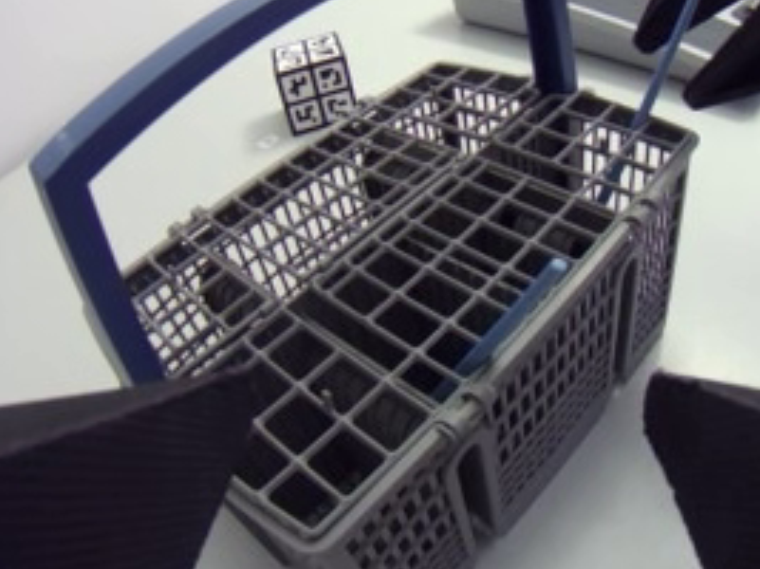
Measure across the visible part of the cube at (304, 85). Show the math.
Real span ≈ 5.8 cm
Edges: (279, 92), (348, 74)
Span in the image = √((348 - 279)² + (92 - 74)²) = 71 px
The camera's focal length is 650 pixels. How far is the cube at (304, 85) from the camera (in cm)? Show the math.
Distance from the camera = focal length × real span / span in the image = 650 × 5.8 / 71 = 53.1 cm
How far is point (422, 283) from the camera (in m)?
0.21
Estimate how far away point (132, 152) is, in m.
0.56
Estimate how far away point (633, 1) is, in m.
0.58
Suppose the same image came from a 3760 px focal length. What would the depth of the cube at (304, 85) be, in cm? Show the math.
Distance from the camera = focal length × real span / span in the image = 3760 × 5.8 / 71 = 307.2 cm
